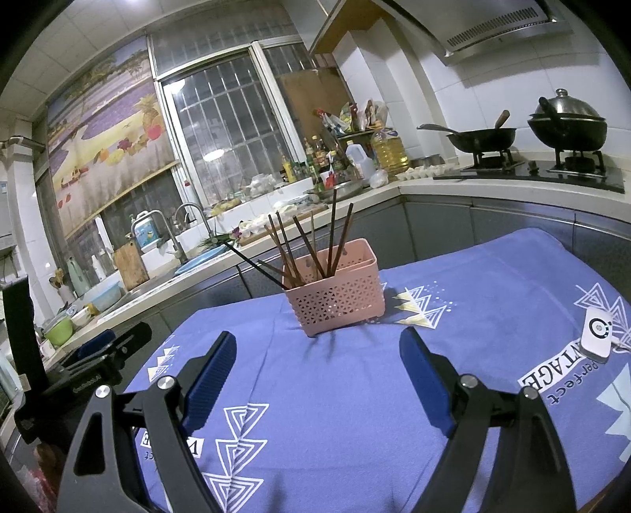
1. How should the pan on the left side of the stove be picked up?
Grip it by its long handle.
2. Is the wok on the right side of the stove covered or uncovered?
The wok on the right is covered with a lid.
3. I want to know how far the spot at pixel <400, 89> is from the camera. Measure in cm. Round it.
107 cm
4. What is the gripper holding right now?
The gripper isn't holding anything; its jaws are open and empty.
